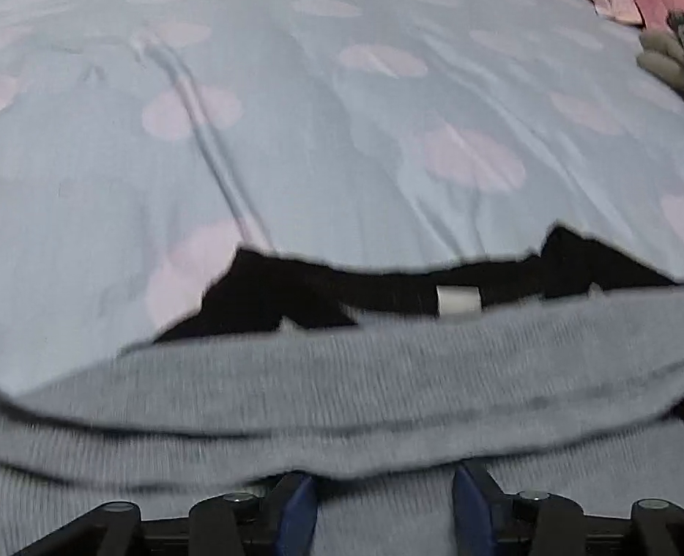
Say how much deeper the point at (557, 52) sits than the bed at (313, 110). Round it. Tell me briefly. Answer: Depth-wise, the point at (557, 52) exceeds the bed at (313, 110) by 20 centimeters.
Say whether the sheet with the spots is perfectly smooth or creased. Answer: The sheet is creased.
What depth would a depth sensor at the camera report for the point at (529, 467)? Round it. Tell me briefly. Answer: From where the picture was taken, the point at (529, 467) is about 16 centimeters away.
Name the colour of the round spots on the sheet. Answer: Pale pink
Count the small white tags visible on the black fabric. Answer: There is one small white tag on the black fabric.
